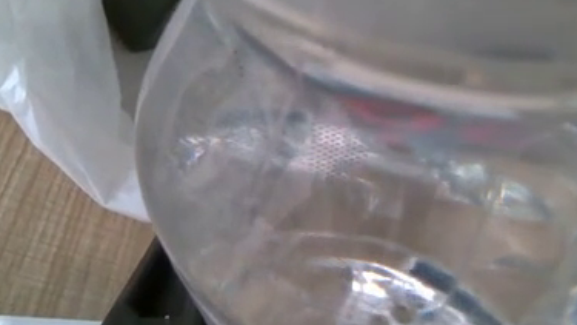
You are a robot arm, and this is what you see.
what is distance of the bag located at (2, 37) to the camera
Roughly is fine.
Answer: roughly 0.18 m
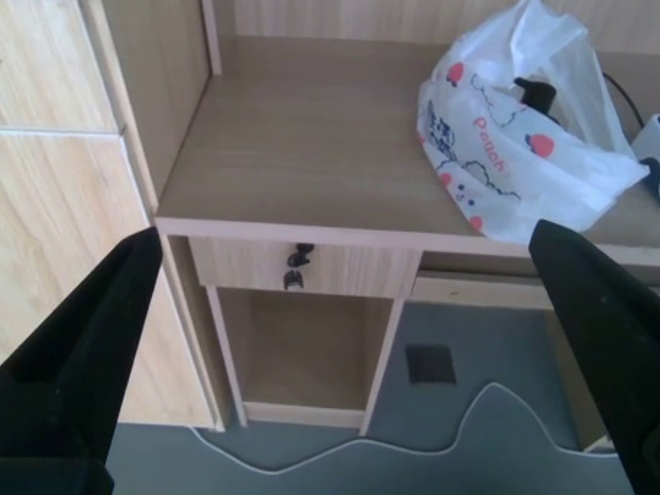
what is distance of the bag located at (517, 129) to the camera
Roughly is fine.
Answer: roughly 0.48 m
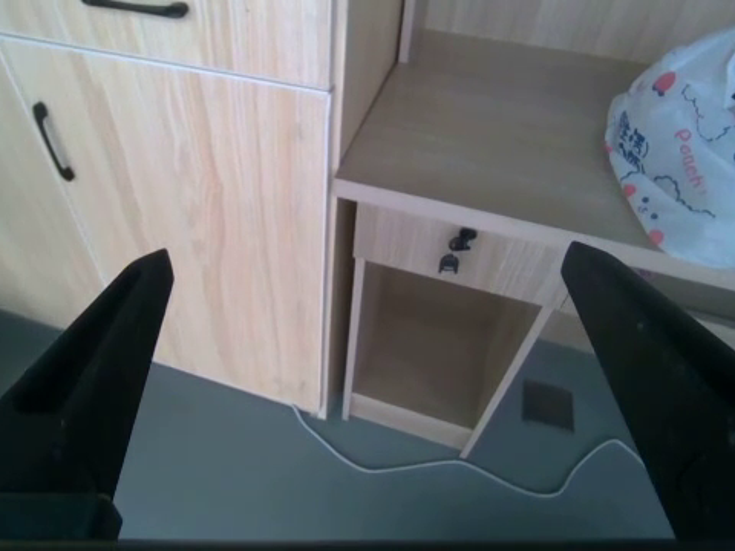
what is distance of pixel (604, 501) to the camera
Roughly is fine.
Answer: roughly 1.00 m
